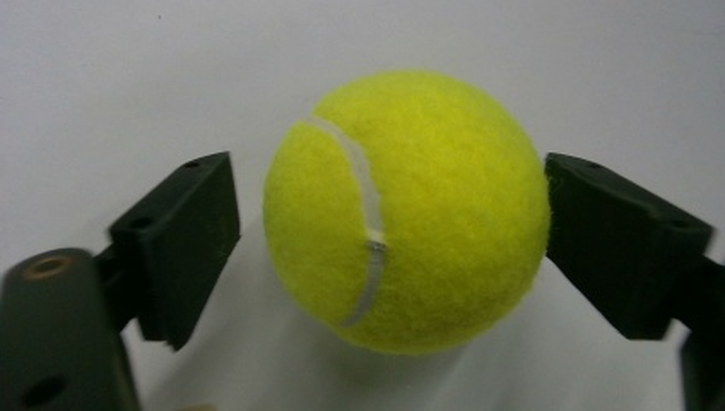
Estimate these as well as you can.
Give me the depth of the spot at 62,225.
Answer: 11.0 cm
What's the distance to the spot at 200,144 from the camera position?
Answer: 12.8 cm
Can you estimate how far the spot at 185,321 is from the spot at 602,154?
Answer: 16.3 cm
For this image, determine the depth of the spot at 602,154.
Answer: 15.3 cm
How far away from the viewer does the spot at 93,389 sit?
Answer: 4.3 cm
